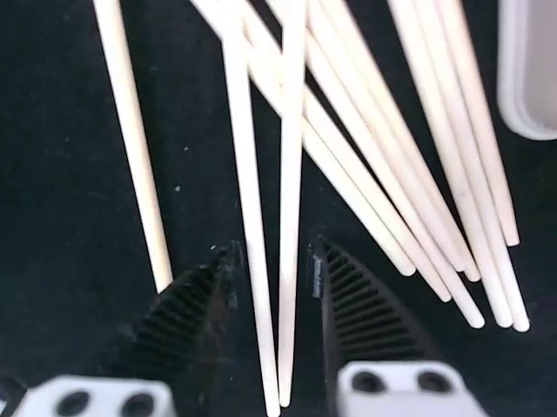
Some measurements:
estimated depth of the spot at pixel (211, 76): 0.115 m
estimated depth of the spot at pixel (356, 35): 0.111 m
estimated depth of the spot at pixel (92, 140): 0.119 m
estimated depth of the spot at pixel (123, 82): 0.110 m
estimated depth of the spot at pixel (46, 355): 0.148 m
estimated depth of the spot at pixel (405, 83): 0.121 m
